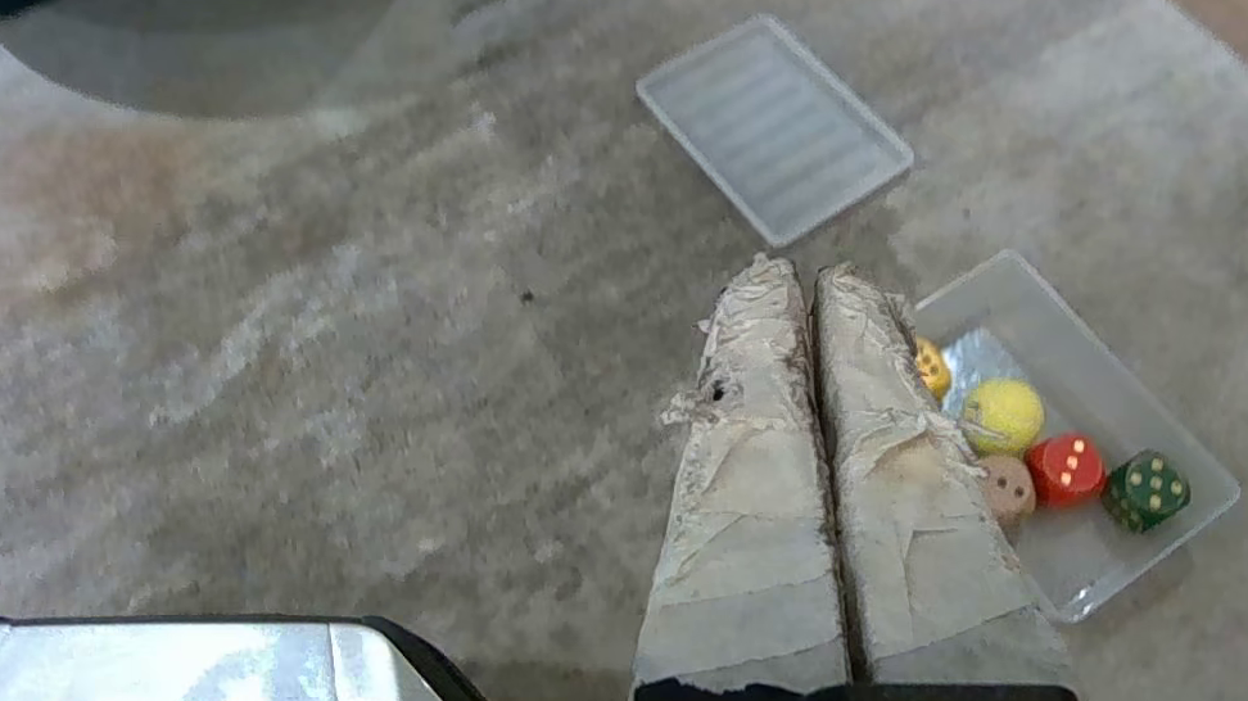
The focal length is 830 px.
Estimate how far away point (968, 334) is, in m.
0.768
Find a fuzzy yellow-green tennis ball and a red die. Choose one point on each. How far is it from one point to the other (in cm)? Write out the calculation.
Fuzzy yellow-green tennis ball: at (1003, 410), depth ≈ 67.2 cm
Red die: at (1066, 464), depth ≈ 65.3 cm
Gap across the image ≈ 6.0 cm
Depth gap = 67.2 - 65.3 = 1.9 cm
Distance = √(gap across the image² + depth gap²) = √(6.0² + 1.9²) = 6.3 cm
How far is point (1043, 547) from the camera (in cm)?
67.4
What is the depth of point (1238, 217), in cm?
81.1
